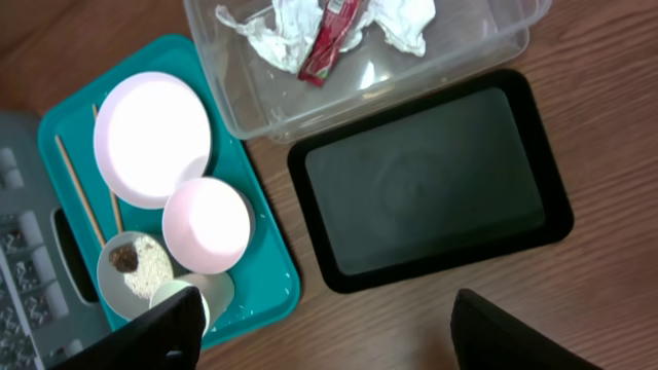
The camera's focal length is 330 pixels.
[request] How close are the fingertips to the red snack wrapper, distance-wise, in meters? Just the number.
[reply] 0.347
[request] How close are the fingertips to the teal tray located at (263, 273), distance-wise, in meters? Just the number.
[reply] 0.369
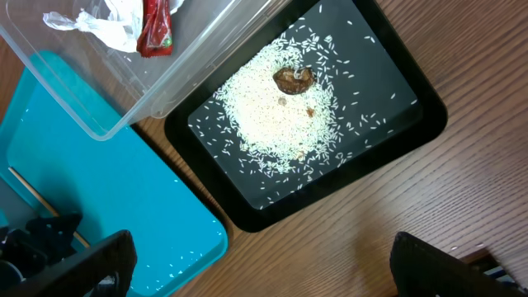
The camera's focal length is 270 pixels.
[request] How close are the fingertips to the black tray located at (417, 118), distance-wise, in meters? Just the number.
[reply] 0.264
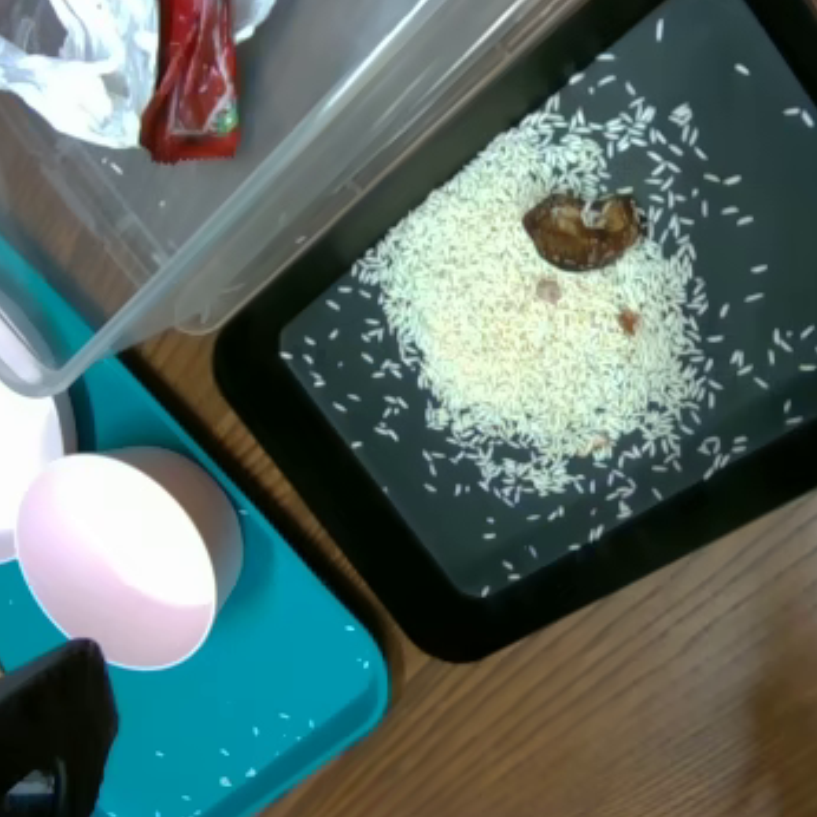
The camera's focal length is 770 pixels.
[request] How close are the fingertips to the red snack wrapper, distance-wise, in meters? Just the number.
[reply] 0.296
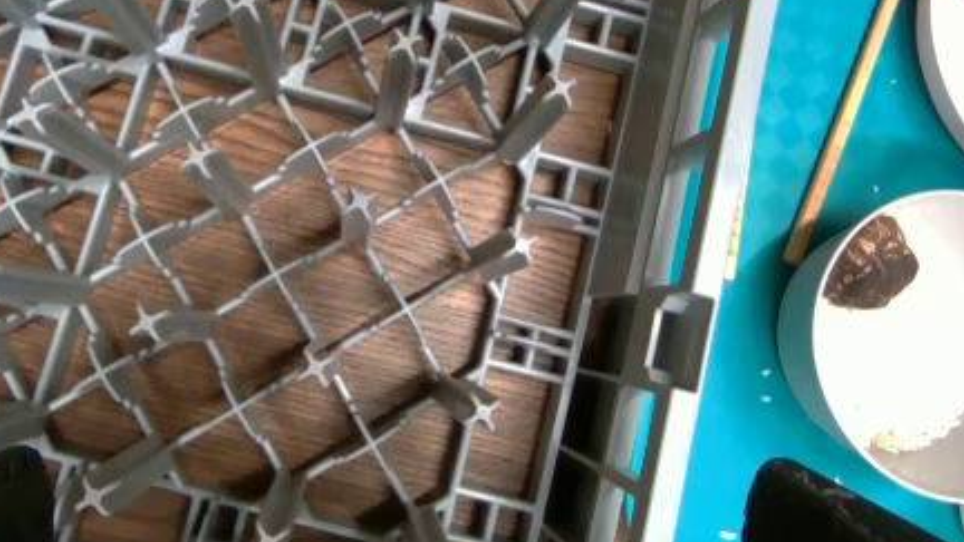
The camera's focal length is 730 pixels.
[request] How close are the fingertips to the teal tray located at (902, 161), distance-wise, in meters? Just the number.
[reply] 0.340
